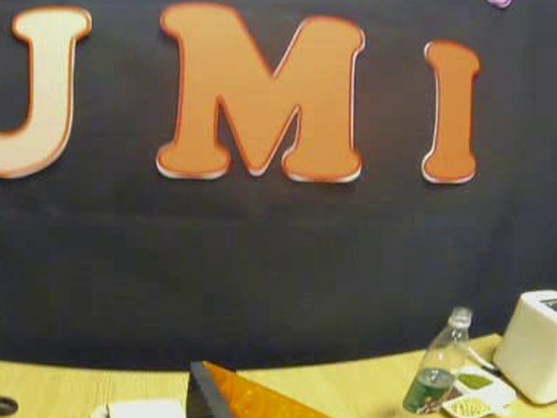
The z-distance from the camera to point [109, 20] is 614 millimeters.
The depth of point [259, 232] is 754 millimeters.
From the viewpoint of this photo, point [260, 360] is 819 millimeters away.
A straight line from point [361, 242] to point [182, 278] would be 330 millimeters long.
